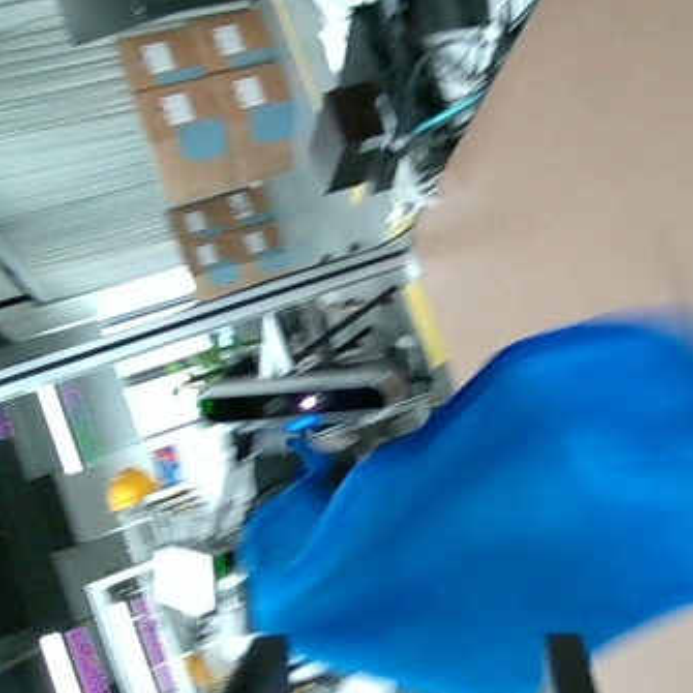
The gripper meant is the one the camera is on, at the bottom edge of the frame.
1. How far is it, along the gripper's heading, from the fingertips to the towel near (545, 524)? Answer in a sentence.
Counting only the direction the gripper points, the towel near (545, 524) is ahead of the jaw tips by 0.134 m.
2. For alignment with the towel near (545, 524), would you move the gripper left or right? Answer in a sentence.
For alignment with the towel near (545, 524), the direction of travel is right.
